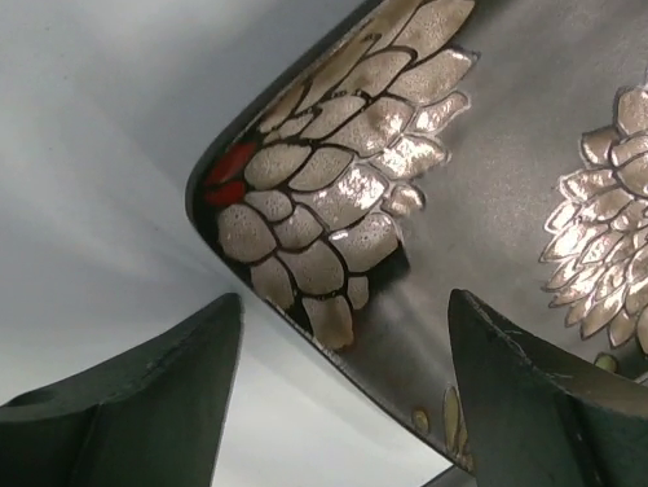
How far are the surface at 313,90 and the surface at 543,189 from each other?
The vector from the surface at 313,90 to the surface at 543,189 has a length of 102 mm.
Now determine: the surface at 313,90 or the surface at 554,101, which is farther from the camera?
Comparing how far the surface at 313,90 and the surface at 554,101 are from the camera, the farther is the surface at 554,101.
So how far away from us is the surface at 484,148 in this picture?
The estimated depth of the surface at 484,148 from the camera is 147 mm.
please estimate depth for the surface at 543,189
Seen from the camera, the surface at 543,189 lies at a depth of 165 mm.
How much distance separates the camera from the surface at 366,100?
The distance between the lens and the surface at 366,100 is 115 mm.
